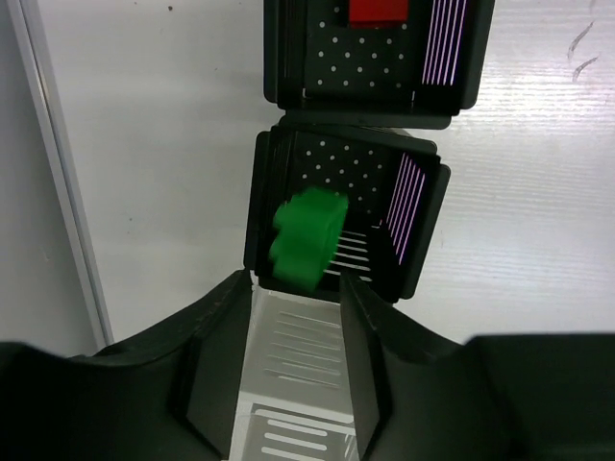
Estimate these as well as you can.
Question: what is distance of point x=480, y=380 to the camera
Answer: 1.3 inches

Question: From point x=492, y=425, how far is point x=220, y=391?
Answer: 3.1 inches

Question: So how far away from us is point x=220, y=391 in this picture?
Answer: 3.7 inches

Question: How far into the scene is point x=589, y=301, counting from the camera?
Answer: 11.6 inches

Question: Which of point x=492, y=425 and point x=184, y=19 is at the front, depth-wise?
Answer: Point x=492, y=425

Question: I need to know which is nearer the camera, point x=135, y=276 or point x=108, y=44.
Answer: Point x=108, y=44

Question: how far away is point x=135, y=276 from point x=184, y=19
Answer: 8.1 inches

